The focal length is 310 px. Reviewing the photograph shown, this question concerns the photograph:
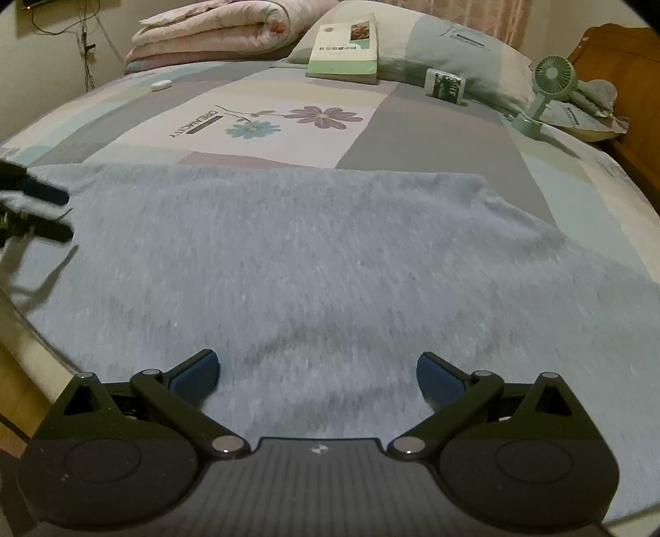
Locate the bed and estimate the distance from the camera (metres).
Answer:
(412, 136), 0.363 metres

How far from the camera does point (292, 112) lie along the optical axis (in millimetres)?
411

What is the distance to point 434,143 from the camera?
1.166 feet

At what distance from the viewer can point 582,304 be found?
6.74 inches

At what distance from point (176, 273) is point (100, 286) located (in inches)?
2.38

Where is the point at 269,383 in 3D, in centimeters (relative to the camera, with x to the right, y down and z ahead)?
(-2.4, 4.6, 13.8)

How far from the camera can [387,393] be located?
136 millimetres

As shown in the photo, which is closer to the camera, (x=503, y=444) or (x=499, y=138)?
(x=503, y=444)

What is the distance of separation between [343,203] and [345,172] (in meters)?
0.042

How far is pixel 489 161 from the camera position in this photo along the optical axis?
336mm

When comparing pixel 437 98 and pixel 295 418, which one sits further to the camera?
pixel 437 98

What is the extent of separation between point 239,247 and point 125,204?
0.135m

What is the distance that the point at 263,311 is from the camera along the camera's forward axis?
0.540ft

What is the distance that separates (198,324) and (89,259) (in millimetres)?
122

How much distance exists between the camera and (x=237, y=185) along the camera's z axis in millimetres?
237

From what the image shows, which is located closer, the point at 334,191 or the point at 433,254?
the point at 433,254

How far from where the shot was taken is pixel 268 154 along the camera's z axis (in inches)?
11.97

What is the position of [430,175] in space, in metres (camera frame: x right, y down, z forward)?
(0.098, -0.097, 0.248)

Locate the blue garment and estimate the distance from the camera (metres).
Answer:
(314, 256), 0.194 metres
